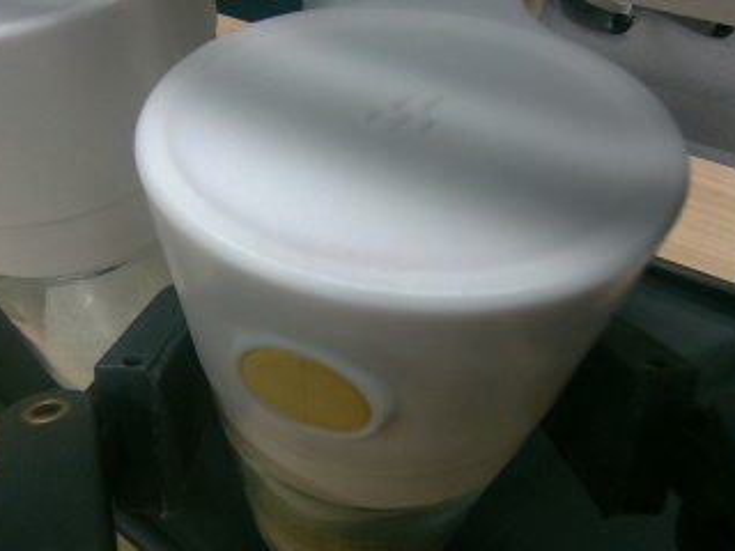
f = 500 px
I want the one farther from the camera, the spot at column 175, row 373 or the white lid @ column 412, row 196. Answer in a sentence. Of the spot at column 175, row 373 and the white lid @ column 412, row 196, the one farther from the camera is the spot at column 175, row 373.
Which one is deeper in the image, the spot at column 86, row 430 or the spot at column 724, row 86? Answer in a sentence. Of the spot at column 724, row 86 and the spot at column 86, row 430, the one with the larger depth is the spot at column 724, row 86.
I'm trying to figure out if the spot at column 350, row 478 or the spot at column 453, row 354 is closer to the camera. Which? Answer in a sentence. Checking the spot at column 350, row 478 against the spot at column 453, row 354, the one with less depth is the spot at column 453, row 354.
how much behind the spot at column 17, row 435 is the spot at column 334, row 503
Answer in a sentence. From the viewpoint, the spot at column 334, row 503 is farther than the spot at column 17, row 435 by approximately 2.1 centimetres.
